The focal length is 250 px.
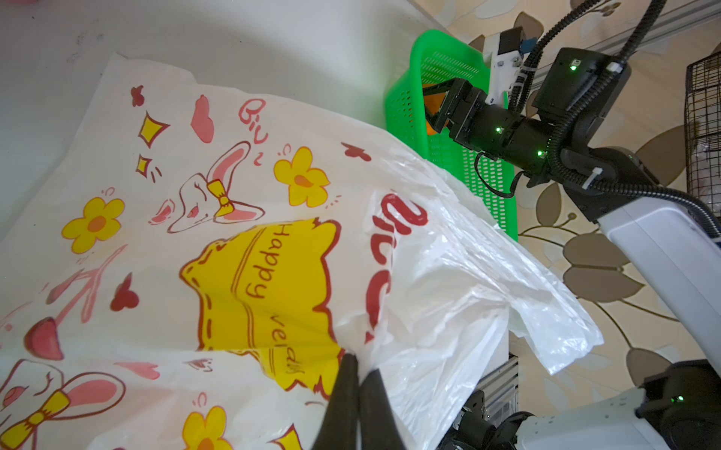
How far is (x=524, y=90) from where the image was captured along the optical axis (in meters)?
0.326

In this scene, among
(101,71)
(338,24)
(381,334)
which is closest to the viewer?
(381,334)

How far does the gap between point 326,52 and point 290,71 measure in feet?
0.222

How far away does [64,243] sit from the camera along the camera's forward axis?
18.3cm

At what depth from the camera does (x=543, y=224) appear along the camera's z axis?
677 mm

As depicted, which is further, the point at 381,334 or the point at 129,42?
the point at 129,42

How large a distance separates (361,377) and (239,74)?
1.005 ft

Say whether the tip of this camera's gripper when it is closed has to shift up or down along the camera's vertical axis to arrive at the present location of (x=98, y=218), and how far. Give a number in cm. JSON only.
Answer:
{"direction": "up", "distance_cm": 5.5}

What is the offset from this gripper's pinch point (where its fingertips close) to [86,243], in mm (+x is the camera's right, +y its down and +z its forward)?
(-201, -37, 89)

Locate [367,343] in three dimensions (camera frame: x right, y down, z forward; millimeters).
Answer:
(3, 41, 92)

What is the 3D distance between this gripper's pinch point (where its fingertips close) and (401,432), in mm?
47

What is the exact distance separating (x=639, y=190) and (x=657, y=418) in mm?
231

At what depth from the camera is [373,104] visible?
0.393m

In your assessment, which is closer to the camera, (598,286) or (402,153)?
(402,153)

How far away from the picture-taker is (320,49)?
13.25 inches

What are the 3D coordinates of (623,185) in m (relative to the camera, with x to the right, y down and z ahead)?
(0.262, -0.036, 0.249)

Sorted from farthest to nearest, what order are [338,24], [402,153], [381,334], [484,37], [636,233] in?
[484,37] → [338,24] → [636,233] → [402,153] → [381,334]

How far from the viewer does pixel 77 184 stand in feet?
0.635

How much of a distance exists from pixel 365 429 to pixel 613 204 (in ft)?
1.083

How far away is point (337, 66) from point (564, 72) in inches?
10.73

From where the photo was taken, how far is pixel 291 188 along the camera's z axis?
0.483 ft

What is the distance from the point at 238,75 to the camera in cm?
27.2

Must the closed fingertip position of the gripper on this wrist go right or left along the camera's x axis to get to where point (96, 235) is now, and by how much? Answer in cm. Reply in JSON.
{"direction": "left", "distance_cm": 19.6}

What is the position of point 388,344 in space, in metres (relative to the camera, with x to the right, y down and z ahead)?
(0.011, 0.043, 0.097)

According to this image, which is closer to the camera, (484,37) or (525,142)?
(525,142)

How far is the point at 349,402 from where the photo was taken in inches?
2.72

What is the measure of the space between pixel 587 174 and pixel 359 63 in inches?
12.58
